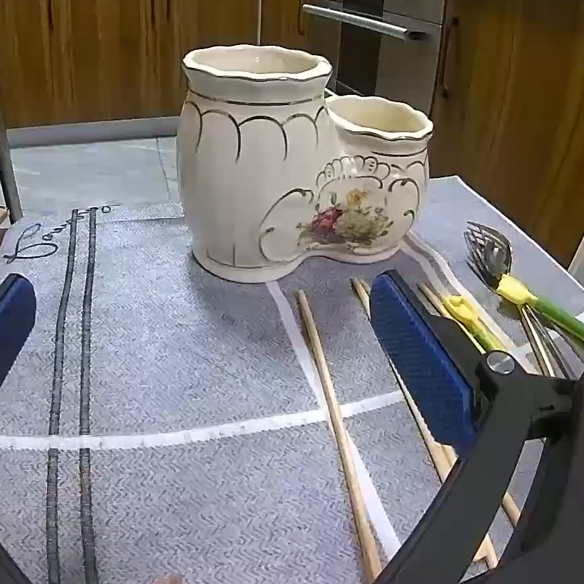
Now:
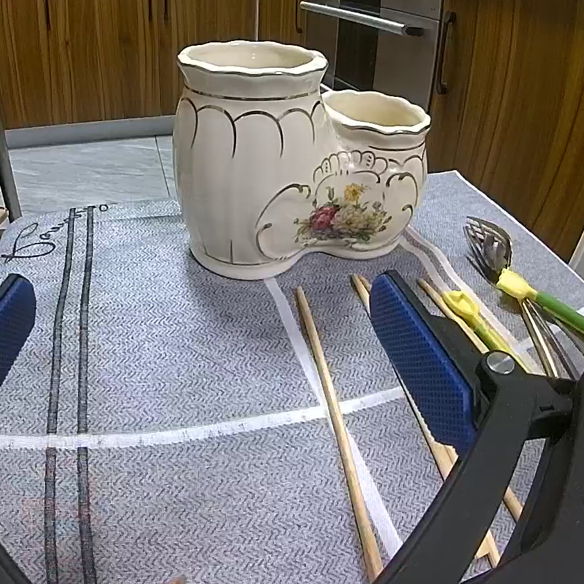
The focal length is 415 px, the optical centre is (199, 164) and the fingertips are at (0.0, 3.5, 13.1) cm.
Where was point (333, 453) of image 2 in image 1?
[334, 455]
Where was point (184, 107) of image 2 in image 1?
[188, 110]
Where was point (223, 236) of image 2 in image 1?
[226, 239]
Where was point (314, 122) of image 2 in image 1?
[318, 127]
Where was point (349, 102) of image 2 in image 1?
[352, 107]
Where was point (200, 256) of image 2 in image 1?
[203, 258]
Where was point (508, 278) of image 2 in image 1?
[508, 283]
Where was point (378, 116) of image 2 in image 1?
[381, 122]
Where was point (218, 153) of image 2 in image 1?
[222, 157]
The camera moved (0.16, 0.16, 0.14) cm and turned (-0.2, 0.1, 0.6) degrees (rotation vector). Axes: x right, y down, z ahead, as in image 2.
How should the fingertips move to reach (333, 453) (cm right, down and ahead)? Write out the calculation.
Match in image 1: (334, 455)
Lens distortion: too large to triangulate
Depth ≈ 14.3 cm
Right of the camera ≈ 6.0 cm
Down from the camera ≈ 12.7 cm
Offset = (right, down, depth) - fingertips = (6.0, 12.7, 14.3) - (0.0, 3.5, 13.1) = (6.0, 9.2, 1.2) cm
Is that point where the fingertips would close? no
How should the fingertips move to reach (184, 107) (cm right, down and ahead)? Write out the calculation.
Match in image 1: (188, 110)
Lens distortion: small
With the camera's turn undone = (188, 110) rotated by (0.2, -0.1, -0.6) degrees = (187, 109)
Shift in x = 187 - 184 = 3 px, too small to triangulate
Depth ≈ 22.8 cm
Right of the camera = (x - centre x) · depth / focal length = (184 - 199) · 22.8 / 415 = -0.8 cm
Down from the camera = (y - centre y) · depth / focal length = (107 - 164) · 22.8 / 415 = -3.1 cm
Offset = (right, down, depth) - fingertips = (-0.8, -3.1, 22.8) - (0.0, 3.5, 13.1) = (-0.8, -6.6, 9.7) cm
Is that point where the fingertips would close? no
